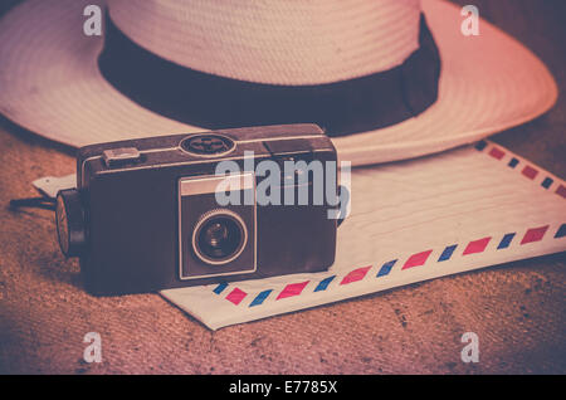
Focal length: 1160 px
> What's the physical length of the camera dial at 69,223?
2.7 centimetres.
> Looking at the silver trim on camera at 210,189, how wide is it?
3.2 centimetres.
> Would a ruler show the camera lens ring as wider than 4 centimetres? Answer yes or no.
No.
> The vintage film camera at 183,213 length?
11.6 centimetres.
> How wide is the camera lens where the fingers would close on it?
2.4 centimetres.
